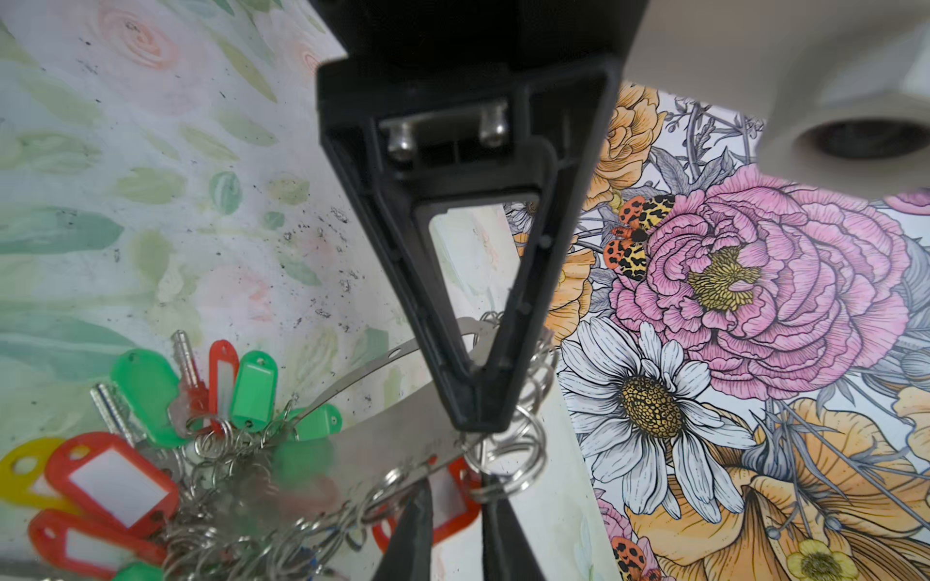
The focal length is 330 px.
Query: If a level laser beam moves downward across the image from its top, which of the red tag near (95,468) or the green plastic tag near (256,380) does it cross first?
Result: the green plastic tag
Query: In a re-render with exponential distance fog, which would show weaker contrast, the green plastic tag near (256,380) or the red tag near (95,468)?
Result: the green plastic tag
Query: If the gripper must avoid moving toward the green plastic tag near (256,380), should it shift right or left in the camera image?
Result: right
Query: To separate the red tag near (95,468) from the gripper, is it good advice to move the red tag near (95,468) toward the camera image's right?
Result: no
